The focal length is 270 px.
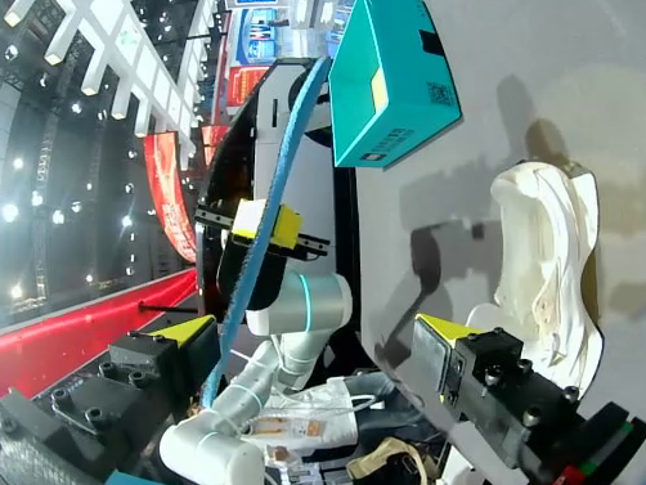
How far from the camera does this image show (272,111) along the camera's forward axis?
101.24 inches

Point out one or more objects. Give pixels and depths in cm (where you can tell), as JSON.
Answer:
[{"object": "teal box", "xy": [395, 76], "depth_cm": 35.3}, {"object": "insole", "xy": [276, 202]}]

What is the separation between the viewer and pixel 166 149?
5.486 meters

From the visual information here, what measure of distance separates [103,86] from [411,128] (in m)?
6.557

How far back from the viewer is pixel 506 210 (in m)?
0.218

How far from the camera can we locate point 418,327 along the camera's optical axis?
4.11 inches

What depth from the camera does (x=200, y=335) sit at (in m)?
0.092

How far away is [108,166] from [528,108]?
6.529m

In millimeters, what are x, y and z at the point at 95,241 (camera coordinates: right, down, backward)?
(-4652, 74, -4182)

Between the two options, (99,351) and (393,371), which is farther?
(99,351)

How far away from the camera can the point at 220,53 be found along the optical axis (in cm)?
575.5

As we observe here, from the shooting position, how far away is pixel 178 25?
16.232ft

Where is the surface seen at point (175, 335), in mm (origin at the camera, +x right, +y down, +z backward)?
(-53, 34, -84)

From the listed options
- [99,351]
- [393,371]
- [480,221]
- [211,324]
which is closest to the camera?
[211,324]

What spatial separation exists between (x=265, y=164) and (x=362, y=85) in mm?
1973

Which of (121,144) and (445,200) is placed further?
(121,144)

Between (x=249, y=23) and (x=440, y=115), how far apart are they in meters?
7.958

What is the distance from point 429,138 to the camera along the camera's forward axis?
48.9 cm
